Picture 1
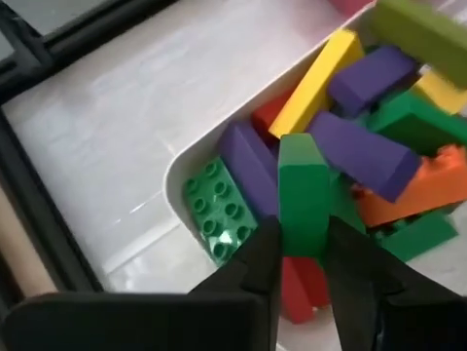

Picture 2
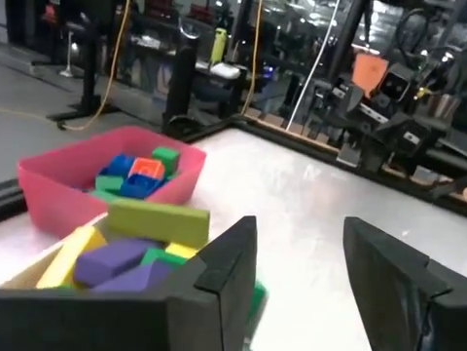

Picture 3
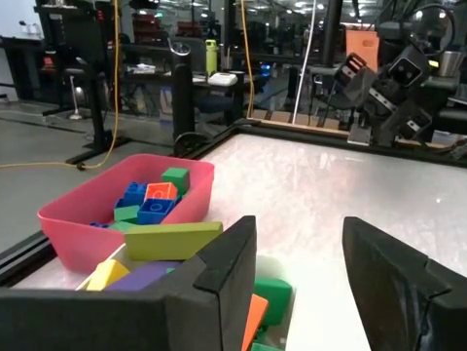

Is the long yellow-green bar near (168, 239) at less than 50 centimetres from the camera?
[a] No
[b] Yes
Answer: b
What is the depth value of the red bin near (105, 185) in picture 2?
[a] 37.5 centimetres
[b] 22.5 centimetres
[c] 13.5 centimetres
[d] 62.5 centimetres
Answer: a
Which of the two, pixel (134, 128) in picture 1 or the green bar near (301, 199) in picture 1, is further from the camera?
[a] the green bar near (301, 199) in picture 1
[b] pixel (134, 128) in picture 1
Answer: b
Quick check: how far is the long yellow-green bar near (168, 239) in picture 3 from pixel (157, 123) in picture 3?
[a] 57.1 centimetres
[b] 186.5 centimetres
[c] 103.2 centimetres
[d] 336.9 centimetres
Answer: d
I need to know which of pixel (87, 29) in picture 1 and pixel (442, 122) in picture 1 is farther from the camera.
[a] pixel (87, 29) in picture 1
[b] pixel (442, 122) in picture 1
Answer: a
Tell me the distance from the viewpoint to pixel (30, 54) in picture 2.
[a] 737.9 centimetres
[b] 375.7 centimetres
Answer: b
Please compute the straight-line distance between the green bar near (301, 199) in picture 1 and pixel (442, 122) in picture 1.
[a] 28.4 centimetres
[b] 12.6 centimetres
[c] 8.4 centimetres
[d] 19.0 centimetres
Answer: b
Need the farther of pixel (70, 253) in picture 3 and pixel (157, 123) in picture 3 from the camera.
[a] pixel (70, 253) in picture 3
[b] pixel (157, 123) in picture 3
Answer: b
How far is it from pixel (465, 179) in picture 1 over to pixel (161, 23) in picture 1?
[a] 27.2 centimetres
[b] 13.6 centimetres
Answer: a
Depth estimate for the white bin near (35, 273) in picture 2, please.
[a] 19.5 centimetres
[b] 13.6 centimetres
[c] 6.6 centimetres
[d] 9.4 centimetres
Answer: a
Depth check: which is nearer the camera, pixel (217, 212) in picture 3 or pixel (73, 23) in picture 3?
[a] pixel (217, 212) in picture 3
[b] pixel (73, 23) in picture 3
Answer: a
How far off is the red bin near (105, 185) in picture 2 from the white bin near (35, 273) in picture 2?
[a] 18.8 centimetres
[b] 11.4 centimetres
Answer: a
